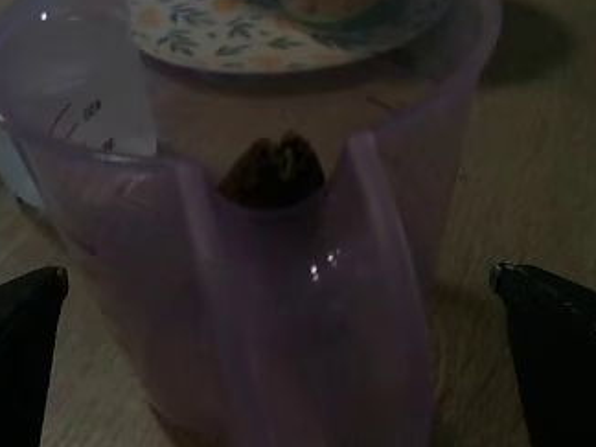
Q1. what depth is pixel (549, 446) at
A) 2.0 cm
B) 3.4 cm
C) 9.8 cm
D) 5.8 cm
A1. C

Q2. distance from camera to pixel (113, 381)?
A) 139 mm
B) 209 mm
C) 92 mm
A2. B

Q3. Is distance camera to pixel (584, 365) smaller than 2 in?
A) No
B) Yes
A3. A

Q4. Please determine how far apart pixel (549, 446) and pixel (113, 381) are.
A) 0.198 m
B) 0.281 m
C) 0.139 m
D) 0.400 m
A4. C

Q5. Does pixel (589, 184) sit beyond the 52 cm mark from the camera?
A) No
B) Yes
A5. A

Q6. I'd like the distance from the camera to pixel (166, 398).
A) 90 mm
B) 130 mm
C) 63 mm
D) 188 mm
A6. D

